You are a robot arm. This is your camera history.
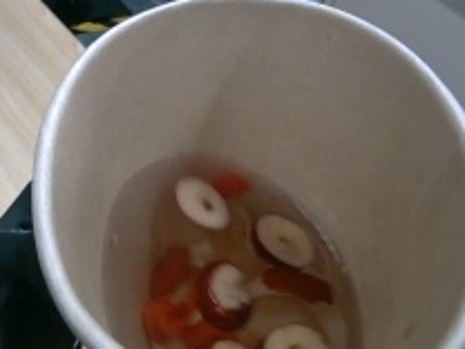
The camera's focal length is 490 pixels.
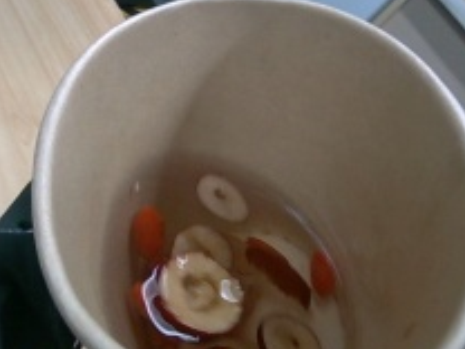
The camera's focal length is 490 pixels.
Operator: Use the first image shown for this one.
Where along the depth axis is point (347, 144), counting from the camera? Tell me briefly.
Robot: Point (347, 144) appears at a camera distance of 4.2 inches.
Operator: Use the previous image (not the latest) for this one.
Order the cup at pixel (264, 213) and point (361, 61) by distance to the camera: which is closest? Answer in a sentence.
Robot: Between the cup at pixel (264, 213) and point (361, 61), the one that comes first in depth is point (361, 61).
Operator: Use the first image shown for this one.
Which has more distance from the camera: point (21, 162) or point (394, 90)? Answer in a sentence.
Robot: Depth comparison of point (394, 90) and point (21, 162): the farther is point (21, 162).
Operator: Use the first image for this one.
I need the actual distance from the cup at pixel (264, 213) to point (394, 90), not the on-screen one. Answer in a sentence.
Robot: Taking depth into account, the cup at pixel (264, 213) and point (394, 90) are 1.8 inches apart.
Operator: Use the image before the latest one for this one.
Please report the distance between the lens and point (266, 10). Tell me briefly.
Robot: The distance from the camera to point (266, 10) is 3.7 inches.
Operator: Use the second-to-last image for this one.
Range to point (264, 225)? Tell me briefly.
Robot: Point (264, 225) appears at a camera distance of 4.8 inches.
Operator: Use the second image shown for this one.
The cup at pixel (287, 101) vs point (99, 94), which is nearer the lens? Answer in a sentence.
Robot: Between point (99, 94) and the cup at pixel (287, 101), the nearer to the camera turns out to be point (99, 94).
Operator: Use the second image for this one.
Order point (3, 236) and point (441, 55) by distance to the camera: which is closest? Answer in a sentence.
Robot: Measured from the camera, the closer of point (3, 236) and point (441, 55) is point (3, 236).
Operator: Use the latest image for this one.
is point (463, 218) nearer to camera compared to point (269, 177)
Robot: Yes
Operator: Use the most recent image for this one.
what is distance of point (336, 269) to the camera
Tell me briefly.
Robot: Point (336, 269) sits 4.7 inches from the camera.
